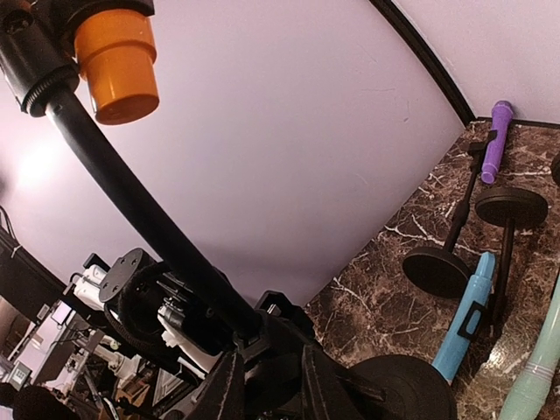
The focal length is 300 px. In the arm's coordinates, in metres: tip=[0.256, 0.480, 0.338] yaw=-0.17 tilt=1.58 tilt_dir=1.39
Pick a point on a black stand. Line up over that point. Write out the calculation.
Black stand: pixel (436, 270)
Going straight down, the gripper lands at: (282, 368)
Offset right in the image: about 0.062 m
Offset up in the image: about 0.228 m
Image right, in the arm's axes = (cos(yaw), sin(yaw)) = (cos(-0.17), sin(-0.17)) = (0.986, -0.169)
Image up, in the arm's axes = (-sin(yaw), cos(yaw)) = (0.169, 0.986)
Move = offset right * image right + offset up * image up = 0.062 * (0.986, -0.169) + 0.228 * (0.169, 0.986) = (0.100, 0.214) m
Target = tip + move = (0.256, 0.480) + (0.100, 0.214) = (0.356, 0.694) m
Distance to move = sqrt(0.100^2 + 0.214^2) = 0.236 m
Lined up to begin with (within 0.02 m)? 0.236 >= 0.02, so no
